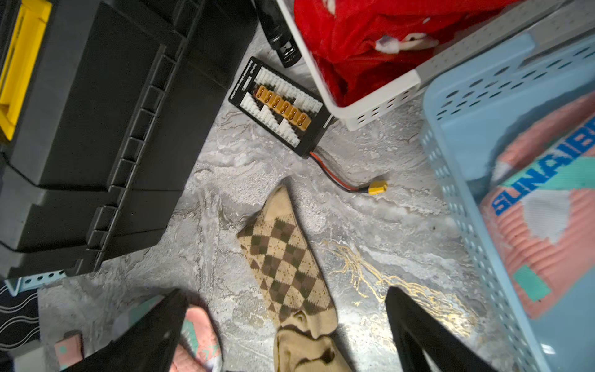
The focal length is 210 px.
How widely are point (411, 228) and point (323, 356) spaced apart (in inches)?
6.42

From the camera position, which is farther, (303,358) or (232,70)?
(232,70)

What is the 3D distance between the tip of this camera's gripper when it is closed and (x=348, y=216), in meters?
0.164

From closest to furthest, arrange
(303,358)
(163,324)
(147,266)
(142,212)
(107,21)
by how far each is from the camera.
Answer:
(163,324), (107,21), (303,358), (142,212), (147,266)

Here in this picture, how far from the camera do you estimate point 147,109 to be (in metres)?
0.230

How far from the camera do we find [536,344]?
116 mm

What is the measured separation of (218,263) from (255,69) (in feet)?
0.869

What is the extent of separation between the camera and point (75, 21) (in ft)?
0.560

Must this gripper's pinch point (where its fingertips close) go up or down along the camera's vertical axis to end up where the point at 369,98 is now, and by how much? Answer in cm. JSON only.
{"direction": "up", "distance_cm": 11.2}

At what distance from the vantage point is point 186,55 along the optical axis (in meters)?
0.238

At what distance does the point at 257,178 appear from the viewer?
29.4 cm

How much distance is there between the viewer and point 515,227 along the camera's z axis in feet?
0.536

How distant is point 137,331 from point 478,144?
0.276 m

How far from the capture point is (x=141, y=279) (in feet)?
1.224

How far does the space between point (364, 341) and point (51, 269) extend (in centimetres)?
36.0

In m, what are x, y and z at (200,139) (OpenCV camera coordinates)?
(-0.138, -0.062, 0.324)

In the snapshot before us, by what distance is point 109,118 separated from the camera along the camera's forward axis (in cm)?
21.4

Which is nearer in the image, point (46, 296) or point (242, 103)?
point (242, 103)

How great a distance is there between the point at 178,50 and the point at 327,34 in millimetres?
158

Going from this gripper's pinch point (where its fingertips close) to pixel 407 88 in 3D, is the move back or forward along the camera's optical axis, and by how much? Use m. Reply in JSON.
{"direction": "forward", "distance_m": 0.057}

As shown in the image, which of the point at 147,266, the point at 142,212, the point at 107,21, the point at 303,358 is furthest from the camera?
the point at 147,266

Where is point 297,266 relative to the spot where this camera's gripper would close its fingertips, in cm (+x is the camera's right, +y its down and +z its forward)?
(1.0, 4.3, 15.6)

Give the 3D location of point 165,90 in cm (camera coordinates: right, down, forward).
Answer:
(-13.6, -9.5, 22.9)

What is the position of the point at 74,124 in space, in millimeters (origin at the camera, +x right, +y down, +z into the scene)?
(-200, -51, 194)

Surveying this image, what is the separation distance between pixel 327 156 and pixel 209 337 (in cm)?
29.1

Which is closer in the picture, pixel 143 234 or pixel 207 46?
pixel 207 46

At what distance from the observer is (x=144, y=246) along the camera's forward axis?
0.337 metres
